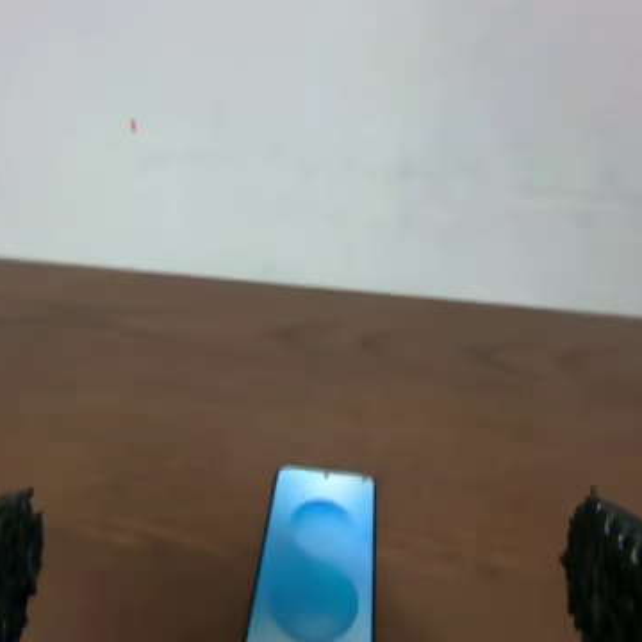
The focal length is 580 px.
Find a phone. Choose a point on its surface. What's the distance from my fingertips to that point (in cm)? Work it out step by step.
Where the fingertips would meet: at (303, 526), depth: about 9.5 cm
Phone: at (314, 589), depth: about 35.6 cm
Ahead = object depth - fingertip depth = 35.6 - 9.5 = 26.1 cm
Right of the fingertips: about 0.4 cm
Down from the fingertips: about 13.1 cm
Total distance = sqrt(ahead^2 + right^2 + down^2) = sqrt(26.1^2 + 0.4^2 + 13.1^2) = 29.2 cm
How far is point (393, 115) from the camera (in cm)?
56.5
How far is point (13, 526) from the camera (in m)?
0.088
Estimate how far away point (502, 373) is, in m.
0.560
